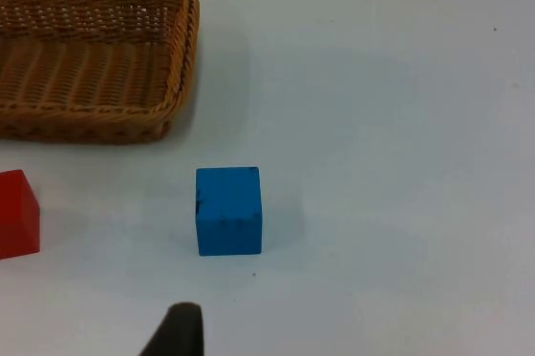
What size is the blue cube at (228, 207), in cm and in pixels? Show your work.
Actual size ≈ 6.7 cm
Opposite edges: (228, 168), (228, 254)
Size in pixels = 254 − 168 = 86 px
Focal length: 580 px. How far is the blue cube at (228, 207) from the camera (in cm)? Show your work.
Distance = focal length × actual size / size in pixels = 580 × 6.7 / 86 = 45.2 cm
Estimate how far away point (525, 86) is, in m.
0.578
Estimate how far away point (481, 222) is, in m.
0.474
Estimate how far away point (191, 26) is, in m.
0.549
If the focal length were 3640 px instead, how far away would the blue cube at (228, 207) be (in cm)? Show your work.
Distance = focal length × actual size / size in pixels = 3640 × 6.7 / 86 = 283.6 cm
